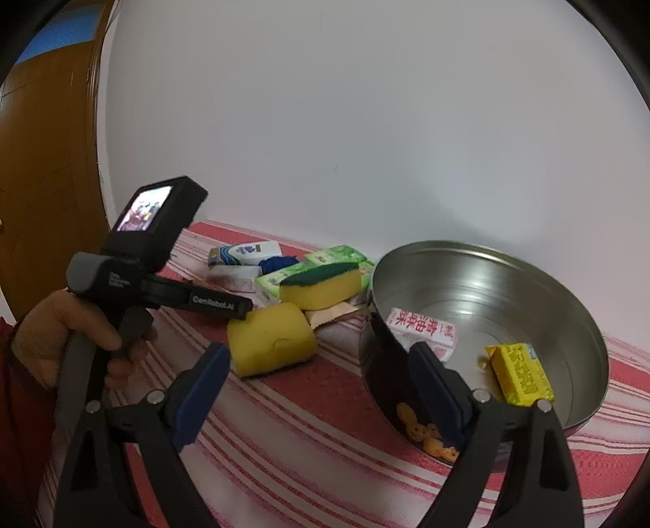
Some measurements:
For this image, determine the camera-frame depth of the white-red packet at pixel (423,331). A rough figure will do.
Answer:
20 centimetres
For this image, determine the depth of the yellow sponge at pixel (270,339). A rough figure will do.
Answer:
19 centimetres
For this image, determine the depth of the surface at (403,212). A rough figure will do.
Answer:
33 centimetres
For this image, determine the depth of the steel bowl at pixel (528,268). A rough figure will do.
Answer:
24 centimetres
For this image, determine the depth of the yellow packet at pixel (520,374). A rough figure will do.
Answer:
15 centimetres
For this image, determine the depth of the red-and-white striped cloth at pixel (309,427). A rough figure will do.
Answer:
16 centimetres
